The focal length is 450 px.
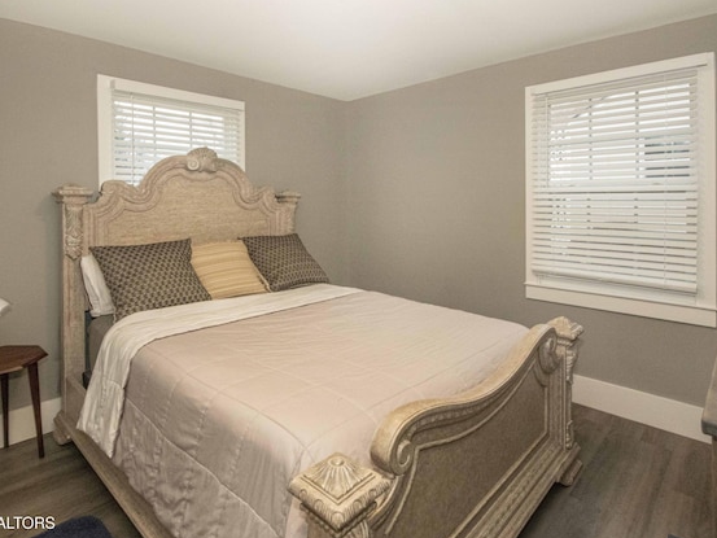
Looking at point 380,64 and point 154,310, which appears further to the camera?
point 380,64

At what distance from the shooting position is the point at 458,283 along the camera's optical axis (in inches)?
141

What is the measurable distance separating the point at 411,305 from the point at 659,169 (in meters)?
1.63

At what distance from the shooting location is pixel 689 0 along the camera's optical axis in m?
2.29

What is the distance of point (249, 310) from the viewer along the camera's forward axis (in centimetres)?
247

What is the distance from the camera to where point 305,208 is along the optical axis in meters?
3.99

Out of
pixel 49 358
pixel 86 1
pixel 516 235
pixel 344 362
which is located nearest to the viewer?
pixel 344 362

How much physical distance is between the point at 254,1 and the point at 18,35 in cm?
136

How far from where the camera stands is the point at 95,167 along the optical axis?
109 inches

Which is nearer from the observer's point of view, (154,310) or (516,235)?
(154,310)

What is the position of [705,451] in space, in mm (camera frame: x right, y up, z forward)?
(1888, -994, 2461)

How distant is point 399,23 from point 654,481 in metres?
2.72

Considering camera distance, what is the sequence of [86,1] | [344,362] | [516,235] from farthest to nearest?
[516,235], [86,1], [344,362]

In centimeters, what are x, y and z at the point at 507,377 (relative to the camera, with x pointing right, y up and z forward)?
(55, -40, 165)

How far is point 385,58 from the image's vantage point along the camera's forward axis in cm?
312

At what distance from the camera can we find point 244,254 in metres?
3.02

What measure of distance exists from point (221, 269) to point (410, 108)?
2.10 metres

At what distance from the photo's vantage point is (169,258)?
2615 mm

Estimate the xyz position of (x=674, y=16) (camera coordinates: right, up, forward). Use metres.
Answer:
(1.71, 1.37, 2.46)

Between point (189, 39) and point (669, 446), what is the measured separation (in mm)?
3652

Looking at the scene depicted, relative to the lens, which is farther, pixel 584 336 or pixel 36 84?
pixel 584 336

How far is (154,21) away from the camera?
2464 mm

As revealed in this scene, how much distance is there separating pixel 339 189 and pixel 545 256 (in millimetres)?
2002
